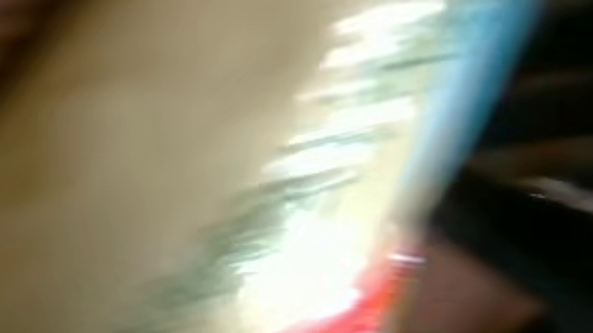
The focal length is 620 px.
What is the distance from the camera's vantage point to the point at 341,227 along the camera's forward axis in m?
0.125

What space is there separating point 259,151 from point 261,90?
0.010 m

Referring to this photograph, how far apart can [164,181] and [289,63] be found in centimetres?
2.9

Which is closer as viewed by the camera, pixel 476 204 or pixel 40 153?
pixel 40 153

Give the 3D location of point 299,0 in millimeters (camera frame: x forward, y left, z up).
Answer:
(104, 0, 27)

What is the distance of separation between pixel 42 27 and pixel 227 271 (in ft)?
0.173

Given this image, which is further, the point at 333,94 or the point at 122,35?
the point at 333,94

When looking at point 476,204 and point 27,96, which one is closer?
point 27,96

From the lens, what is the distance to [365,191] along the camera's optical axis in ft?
0.405

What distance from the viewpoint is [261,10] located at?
10.1 cm

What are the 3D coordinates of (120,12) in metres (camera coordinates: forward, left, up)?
(0.089, 0.026, 0.022)

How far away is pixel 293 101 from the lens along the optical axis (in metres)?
0.109

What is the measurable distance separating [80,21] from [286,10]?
0.034 m

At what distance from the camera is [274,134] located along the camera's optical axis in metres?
0.109

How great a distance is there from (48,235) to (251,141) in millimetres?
37

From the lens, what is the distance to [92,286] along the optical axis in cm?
9.9

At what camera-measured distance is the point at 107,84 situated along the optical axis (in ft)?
0.299

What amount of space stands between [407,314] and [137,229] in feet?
0.577

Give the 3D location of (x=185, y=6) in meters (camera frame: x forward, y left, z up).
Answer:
(0.095, 0.017, 0.024)

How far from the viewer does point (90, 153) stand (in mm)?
93

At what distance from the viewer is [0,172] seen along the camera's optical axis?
0.283ft
